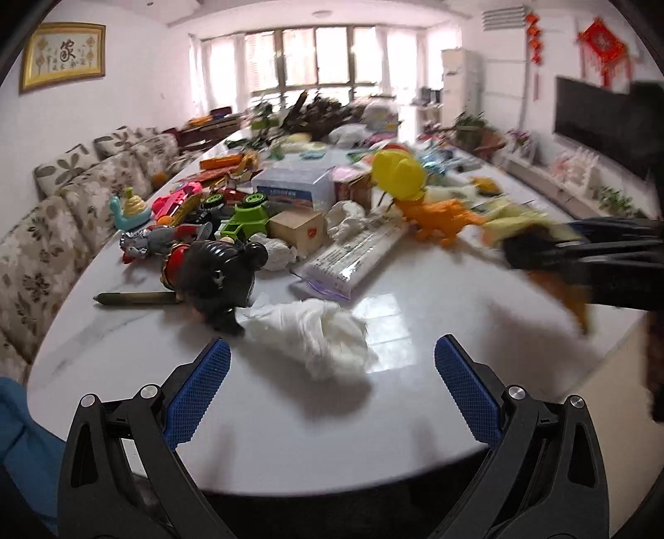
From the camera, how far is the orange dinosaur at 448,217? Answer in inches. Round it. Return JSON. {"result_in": 9}
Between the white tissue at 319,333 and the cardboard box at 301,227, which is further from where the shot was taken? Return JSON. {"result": "cardboard box"}
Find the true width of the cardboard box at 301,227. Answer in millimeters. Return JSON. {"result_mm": 48}
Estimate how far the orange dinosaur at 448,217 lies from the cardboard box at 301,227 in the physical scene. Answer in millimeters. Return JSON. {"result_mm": 137}
